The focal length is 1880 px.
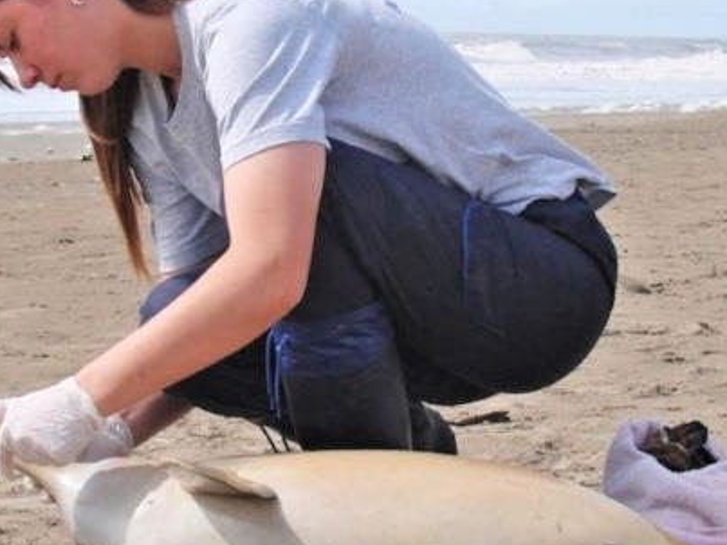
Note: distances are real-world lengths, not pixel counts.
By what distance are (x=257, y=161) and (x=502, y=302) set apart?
549 mm

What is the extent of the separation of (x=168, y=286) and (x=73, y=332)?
8.73 feet

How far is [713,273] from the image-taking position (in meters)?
6.98

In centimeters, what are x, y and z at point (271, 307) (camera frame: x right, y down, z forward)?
(-14, 5, 283)

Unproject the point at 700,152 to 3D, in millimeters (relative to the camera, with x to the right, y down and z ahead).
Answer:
(2403, -855, 13320)

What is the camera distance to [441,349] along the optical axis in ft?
10.5

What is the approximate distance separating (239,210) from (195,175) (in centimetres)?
50

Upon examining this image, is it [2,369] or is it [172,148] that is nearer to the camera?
[172,148]

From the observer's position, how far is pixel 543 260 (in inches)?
124

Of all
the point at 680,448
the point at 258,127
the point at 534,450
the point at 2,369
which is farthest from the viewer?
the point at 2,369

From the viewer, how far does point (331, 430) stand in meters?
3.15

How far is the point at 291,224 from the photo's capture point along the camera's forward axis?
110 inches

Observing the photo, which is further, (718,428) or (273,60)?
(718,428)

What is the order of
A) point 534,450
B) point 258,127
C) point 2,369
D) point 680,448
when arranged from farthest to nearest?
1. point 2,369
2. point 534,450
3. point 680,448
4. point 258,127

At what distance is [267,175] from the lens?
2803mm

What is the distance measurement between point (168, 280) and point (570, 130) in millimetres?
13075

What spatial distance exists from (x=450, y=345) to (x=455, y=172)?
0.97 ft

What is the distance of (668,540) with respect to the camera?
285 cm

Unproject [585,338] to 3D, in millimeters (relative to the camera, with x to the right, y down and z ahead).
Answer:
(386, 114, 3253)

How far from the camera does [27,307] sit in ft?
21.3

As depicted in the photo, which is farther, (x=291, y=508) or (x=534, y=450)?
(x=534, y=450)

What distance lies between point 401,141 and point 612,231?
5.48m

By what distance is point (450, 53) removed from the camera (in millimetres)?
3235
